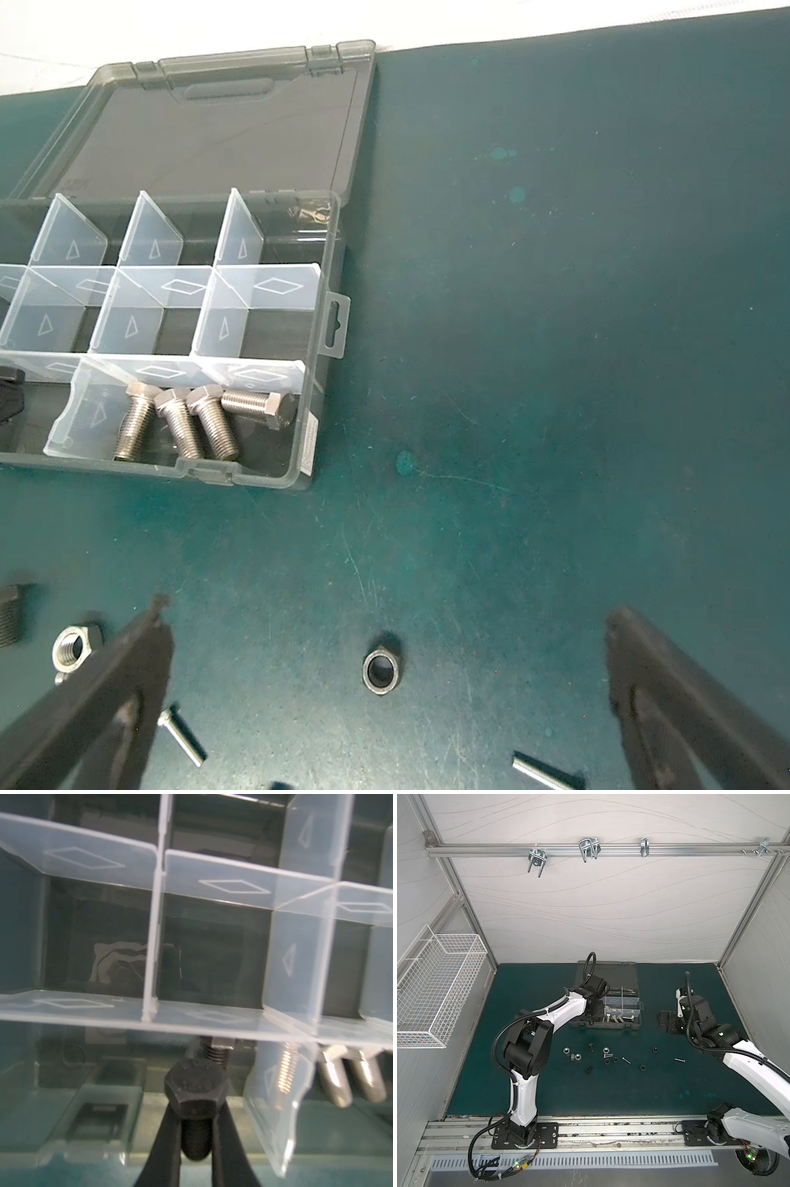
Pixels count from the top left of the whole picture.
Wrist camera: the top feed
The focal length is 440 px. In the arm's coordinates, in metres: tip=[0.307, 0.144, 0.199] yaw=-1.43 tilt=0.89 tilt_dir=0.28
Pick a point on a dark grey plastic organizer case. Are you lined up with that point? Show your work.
Dark grey plastic organizer case: at (323, 274)
Spot straight below the gripper: (432, 602)
Gap right in the picture ≈ -0.060 m
Gap up in the picture ≈ 0.191 m
Picture right, in the arm's axes = (cos(yaw), sin(yaw)) = (cos(-1.43), sin(-1.43)) = (0.140, -0.990)
Picture up, in the arm's axes = (-sin(yaw), cos(yaw)) = (0.990, 0.140)
Move = gap right × picture right + gap up × picture up = -0.060 × (0.140, -0.990) + 0.191 × (0.990, 0.140) = (0.181, 0.086) m
Target = tip + move = (0.307, 0.144) + (0.181, 0.086) = (0.488, 0.230) m
Length of the move = √(0.181² + 0.086²) = 0.200 m
Lined up (within 0.02 m)? 0.200 ≥ 0.02, so no
